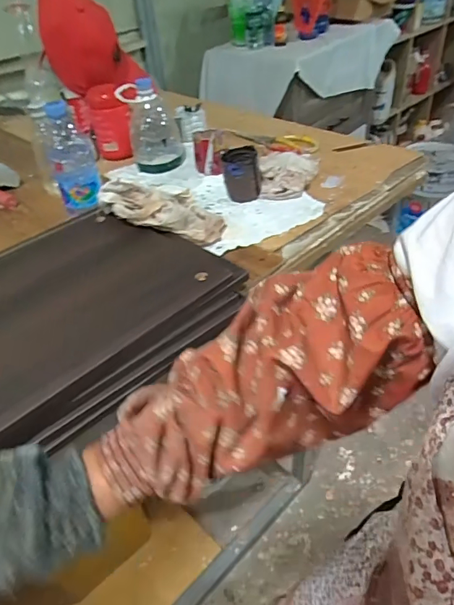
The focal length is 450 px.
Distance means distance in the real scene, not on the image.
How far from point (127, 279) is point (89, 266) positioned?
6.3 cm

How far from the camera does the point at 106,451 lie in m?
0.311

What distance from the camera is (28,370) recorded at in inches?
17.24

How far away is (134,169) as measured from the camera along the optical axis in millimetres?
934

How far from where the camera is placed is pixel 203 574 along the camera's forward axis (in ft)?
3.688

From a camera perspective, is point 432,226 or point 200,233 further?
point 200,233

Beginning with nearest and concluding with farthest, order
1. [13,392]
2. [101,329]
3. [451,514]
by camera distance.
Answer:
[451,514]
[13,392]
[101,329]

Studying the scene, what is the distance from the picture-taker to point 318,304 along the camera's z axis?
29.5 centimetres

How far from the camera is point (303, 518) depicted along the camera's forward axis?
4.000 feet

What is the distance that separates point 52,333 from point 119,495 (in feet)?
0.750

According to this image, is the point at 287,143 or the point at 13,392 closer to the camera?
the point at 13,392

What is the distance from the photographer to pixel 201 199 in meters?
0.833

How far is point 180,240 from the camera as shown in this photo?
0.630 metres

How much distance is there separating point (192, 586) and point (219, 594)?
70 mm

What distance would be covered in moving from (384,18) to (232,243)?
1962 millimetres

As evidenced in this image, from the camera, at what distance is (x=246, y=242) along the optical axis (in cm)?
70.7

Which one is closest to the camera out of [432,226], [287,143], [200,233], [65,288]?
[432,226]

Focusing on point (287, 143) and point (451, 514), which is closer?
point (451, 514)

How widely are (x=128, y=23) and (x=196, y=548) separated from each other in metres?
1.650

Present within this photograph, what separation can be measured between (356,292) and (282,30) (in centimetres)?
180.7

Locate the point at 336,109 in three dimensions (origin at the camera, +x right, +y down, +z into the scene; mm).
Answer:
(477, -838, 1945)

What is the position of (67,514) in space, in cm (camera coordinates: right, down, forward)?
(-10.2, 13.7, 28.8)

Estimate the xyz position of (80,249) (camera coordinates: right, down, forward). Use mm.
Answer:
(-196, -71, 600)
